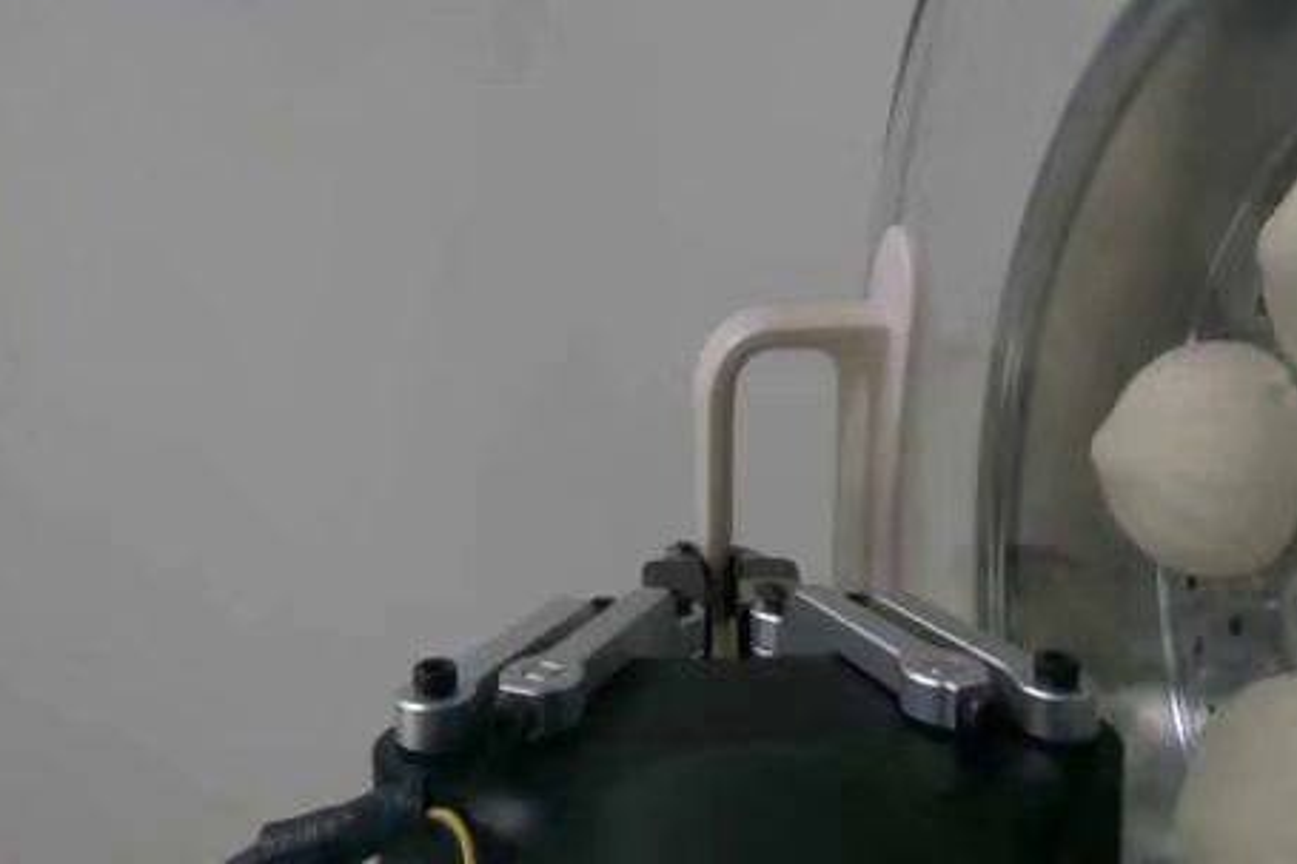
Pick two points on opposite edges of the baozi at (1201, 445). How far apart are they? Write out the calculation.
Actual span: about 7.5 cm
Endpoints: (1201, 343), (1201, 577)
Apparent span = 577 - 343 = 234 px
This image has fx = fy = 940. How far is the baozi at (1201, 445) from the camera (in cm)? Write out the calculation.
Distance from the camera = focal length * actual span / apparent span = 940 * 7.5 / 234 = 30.1 cm
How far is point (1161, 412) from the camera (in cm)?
30.0
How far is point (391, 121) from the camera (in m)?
0.561
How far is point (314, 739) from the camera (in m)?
0.606
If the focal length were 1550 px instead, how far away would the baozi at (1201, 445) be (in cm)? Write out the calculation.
Distance from the camera = focal length * actual span / apparent span = 1550 * 7.5 / 234 = 49.7 cm
